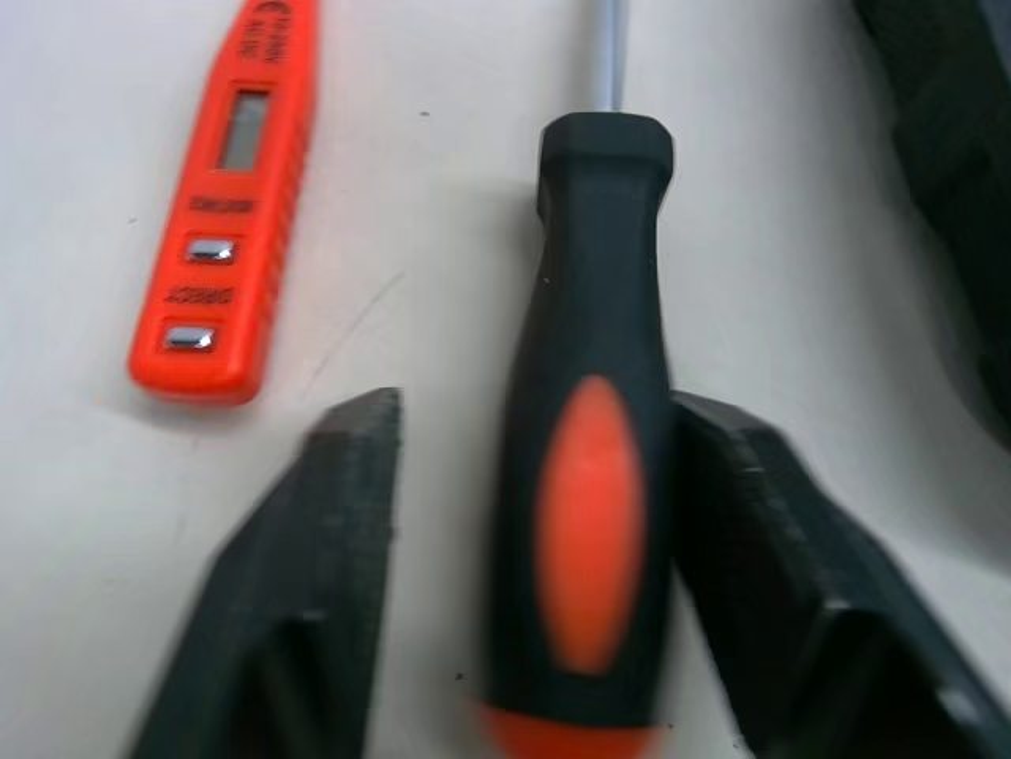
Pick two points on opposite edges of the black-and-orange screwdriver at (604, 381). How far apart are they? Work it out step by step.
Physical span ≈ 2.4 cm
Edge pixels: (513, 375), (670, 386)
Span in the image = √((670 − 513)² + (386 − 375)²) = 157 px
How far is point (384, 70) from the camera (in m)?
0.130
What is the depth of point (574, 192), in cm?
10.3
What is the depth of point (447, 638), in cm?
8.6
